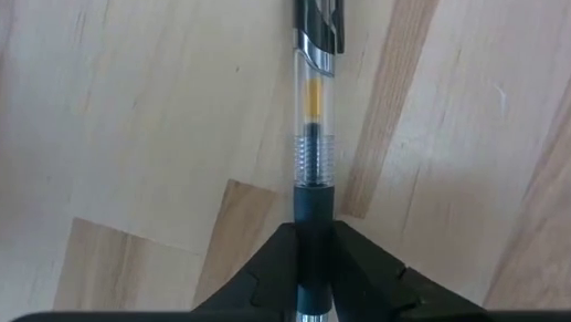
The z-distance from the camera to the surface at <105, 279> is 10.3 centimeters.
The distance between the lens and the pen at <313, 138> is 9.4 centimeters.
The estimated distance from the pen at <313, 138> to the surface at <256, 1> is 3.9 centimeters.
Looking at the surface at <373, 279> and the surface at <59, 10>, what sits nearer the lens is the surface at <373, 279>.
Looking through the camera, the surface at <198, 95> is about 9.8 centimeters away.
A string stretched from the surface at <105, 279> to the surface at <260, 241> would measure 4.7 centimeters.
